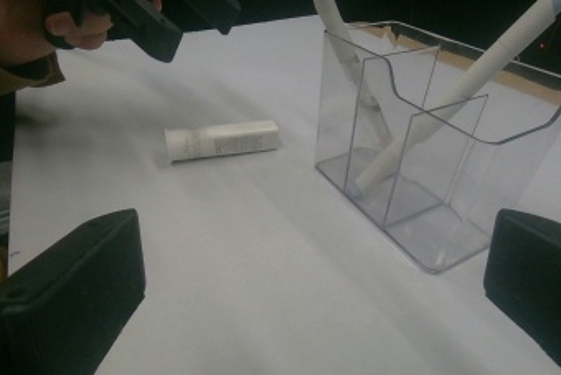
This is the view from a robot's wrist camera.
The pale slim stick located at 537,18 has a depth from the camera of 16.5 cm.
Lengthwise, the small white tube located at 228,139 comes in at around 8.7 cm.
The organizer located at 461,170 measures 12.8 cm across.
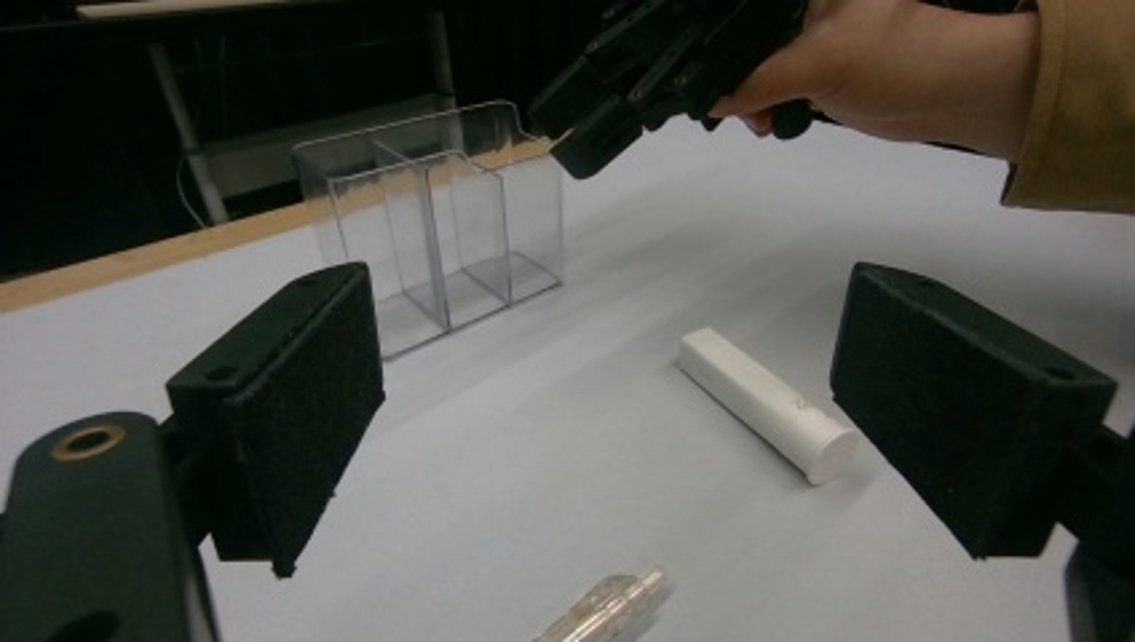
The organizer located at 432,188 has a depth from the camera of 28.0 cm.
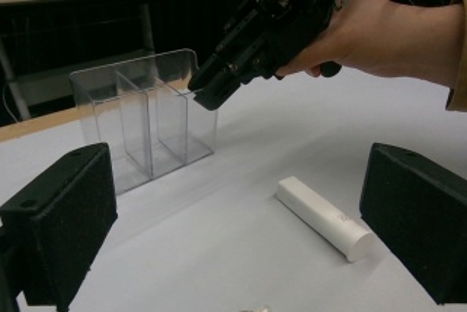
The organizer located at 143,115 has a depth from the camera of 28.6 cm.
